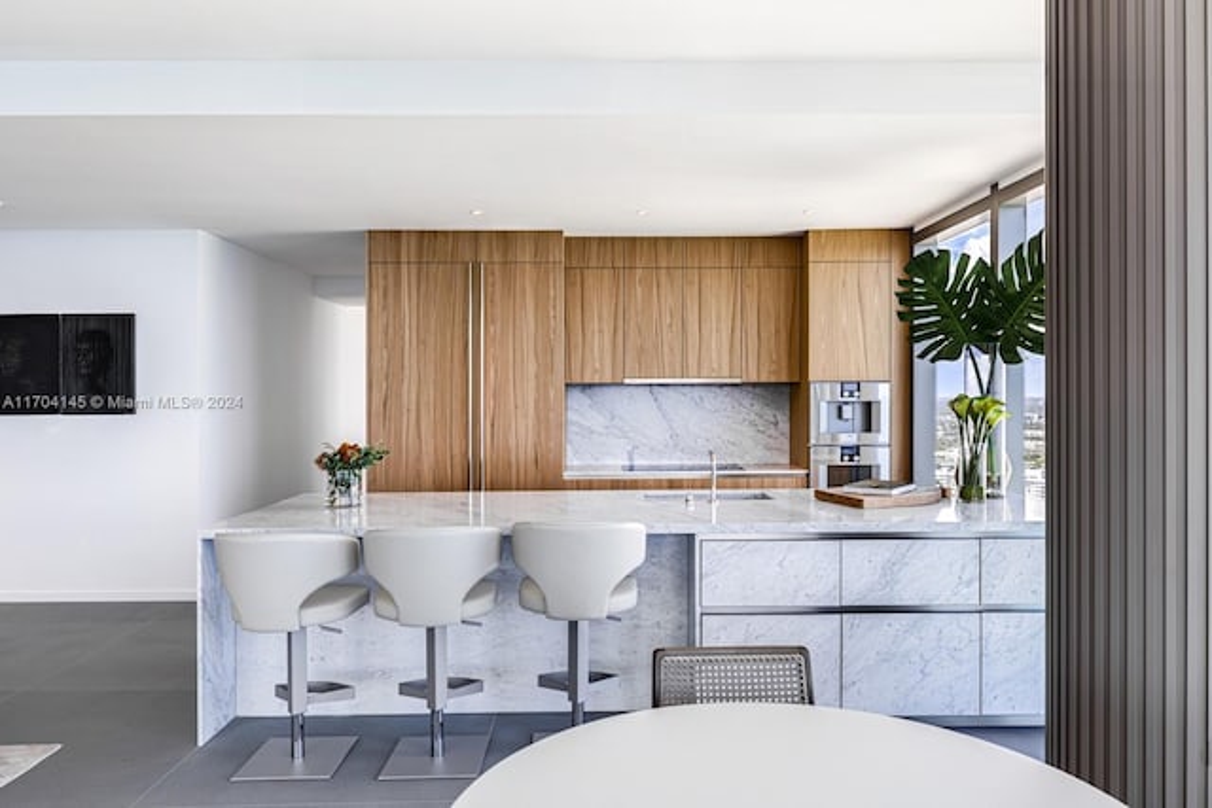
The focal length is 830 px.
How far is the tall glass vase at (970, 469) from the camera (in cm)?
371.9
